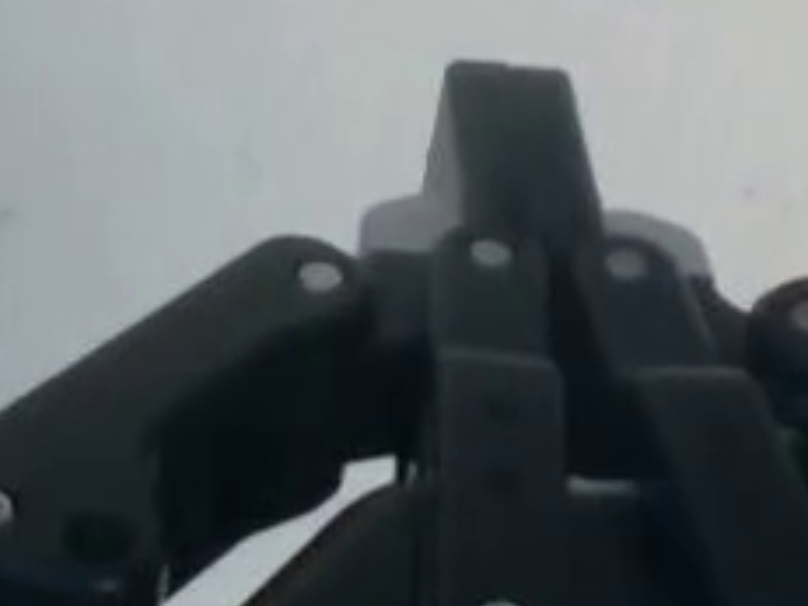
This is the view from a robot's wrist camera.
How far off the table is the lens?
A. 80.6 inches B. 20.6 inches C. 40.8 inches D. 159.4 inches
B.
